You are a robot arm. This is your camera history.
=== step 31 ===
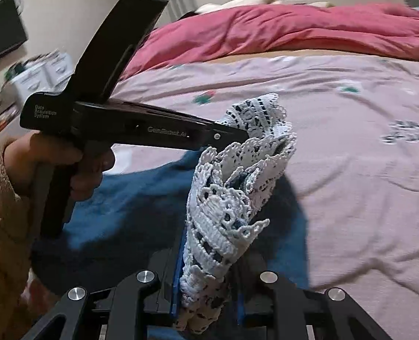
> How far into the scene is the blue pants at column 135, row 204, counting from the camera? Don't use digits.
Twenty-five centimetres.
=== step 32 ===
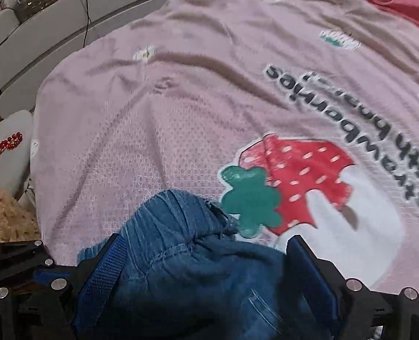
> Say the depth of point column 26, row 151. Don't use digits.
Thirty-three centimetres.
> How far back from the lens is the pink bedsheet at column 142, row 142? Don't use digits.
Nineteen centimetres.
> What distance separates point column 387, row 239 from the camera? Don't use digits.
Thirteen centimetres.
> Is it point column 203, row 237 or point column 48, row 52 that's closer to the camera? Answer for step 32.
Point column 203, row 237.
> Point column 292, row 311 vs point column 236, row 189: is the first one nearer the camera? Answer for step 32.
Yes.
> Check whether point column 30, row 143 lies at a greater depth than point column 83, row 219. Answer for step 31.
No.
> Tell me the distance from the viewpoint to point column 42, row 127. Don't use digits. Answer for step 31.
Eleven centimetres.
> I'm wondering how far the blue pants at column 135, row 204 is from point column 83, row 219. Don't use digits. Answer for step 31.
Eight centimetres.
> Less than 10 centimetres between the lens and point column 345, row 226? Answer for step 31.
No.
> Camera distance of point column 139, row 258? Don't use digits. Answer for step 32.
Ten centimetres.
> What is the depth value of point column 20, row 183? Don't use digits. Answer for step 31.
Thirteen centimetres.
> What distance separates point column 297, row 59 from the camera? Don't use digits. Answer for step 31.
Fifty centimetres.
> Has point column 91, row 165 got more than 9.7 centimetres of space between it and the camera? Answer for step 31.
Yes.
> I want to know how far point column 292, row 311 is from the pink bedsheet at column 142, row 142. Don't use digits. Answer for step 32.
Seventeen centimetres.
